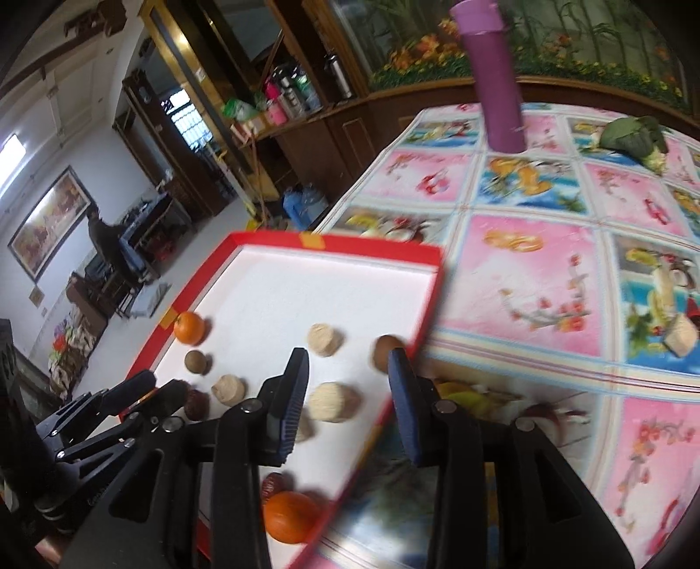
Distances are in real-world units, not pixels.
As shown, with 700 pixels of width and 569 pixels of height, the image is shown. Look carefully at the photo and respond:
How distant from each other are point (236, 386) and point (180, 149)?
3.797m

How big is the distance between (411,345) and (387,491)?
88mm

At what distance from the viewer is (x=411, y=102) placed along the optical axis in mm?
1042

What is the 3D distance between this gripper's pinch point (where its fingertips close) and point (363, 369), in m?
0.048

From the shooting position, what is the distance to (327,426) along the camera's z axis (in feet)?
0.507

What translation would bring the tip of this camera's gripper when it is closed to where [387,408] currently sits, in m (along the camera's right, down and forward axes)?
(0.020, 0.027, 0.003)

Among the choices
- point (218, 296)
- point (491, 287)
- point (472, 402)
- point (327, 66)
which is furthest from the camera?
point (327, 66)

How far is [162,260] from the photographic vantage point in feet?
10.609

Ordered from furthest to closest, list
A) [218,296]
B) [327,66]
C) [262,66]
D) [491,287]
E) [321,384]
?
[262,66], [327,66], [218,296], [491,287], [321,384]

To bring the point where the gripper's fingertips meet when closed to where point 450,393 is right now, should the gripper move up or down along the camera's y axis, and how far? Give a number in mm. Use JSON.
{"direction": "down", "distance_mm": 27}

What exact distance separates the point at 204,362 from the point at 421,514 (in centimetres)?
20.8

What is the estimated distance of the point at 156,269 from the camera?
3099 mm

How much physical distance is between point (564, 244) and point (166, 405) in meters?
0.322

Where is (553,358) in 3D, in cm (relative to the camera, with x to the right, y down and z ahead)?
(12.9, 4.3, 12.7)

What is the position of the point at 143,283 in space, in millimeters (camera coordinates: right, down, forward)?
(-2728, -65, 2871)

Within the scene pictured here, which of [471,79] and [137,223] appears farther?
[137,223]

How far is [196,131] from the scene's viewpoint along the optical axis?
3913 millimetres

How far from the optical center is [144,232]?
8.661ft

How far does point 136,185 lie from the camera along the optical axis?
11.151 feet

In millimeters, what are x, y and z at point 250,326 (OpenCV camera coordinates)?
(-88, 35, 235)

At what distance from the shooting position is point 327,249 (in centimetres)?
25.0

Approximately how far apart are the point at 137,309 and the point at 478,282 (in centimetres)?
332.2

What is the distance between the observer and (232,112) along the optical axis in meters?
1.415

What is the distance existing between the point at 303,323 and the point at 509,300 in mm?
160

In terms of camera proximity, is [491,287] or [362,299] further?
[362,299]

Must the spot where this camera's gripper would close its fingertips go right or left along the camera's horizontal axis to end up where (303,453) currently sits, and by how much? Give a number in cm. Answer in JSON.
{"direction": "left", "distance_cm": 2.9}

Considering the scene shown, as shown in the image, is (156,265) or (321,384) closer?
(321,384)
